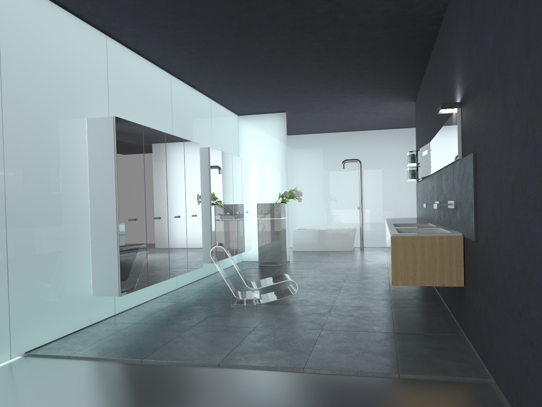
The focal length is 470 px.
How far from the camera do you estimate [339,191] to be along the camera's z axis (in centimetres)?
1537

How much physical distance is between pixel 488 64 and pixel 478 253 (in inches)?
63.6

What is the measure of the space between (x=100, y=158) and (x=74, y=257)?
1.25 meters

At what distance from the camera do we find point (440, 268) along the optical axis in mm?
4952

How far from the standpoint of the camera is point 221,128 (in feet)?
35.5

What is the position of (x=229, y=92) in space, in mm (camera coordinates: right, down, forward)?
(-847, -2500, 9686)

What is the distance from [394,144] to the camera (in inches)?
589

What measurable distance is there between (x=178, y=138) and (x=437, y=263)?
177 inches

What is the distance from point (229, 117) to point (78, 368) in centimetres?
810

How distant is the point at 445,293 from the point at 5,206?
17.9 ft

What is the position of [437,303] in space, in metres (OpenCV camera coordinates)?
(2.34, 1.25, 6.57)

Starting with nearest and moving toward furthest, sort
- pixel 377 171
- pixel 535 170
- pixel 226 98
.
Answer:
pixel 535 170 → pixel 226 98 → pixel 377 171

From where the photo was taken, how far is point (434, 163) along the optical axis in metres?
7.06

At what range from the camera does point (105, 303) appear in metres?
6.15

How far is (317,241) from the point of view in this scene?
47.2ft

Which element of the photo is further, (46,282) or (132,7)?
(132,7)

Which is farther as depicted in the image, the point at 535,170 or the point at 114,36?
the point at 114,36

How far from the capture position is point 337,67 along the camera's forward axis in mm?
8098

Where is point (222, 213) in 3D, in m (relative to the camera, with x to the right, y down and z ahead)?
(-0.99, 0.00, 9.52)

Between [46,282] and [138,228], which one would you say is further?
[138,228]

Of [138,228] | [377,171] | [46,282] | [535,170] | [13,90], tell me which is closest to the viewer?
[535,170]

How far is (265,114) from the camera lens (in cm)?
1196

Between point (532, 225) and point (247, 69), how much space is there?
6291mm
